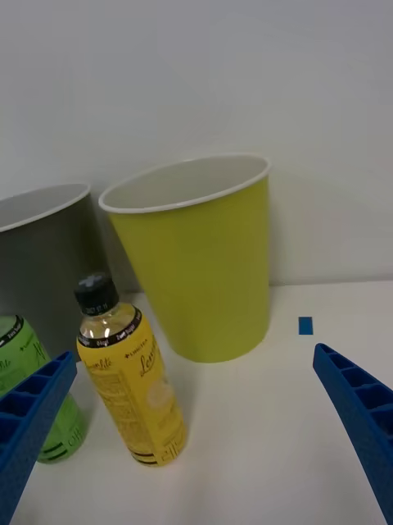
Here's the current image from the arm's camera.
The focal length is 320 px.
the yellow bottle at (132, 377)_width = 6.0cm
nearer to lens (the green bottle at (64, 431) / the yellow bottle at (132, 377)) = The yellow bottle
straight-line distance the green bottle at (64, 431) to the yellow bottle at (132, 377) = 14.6cm
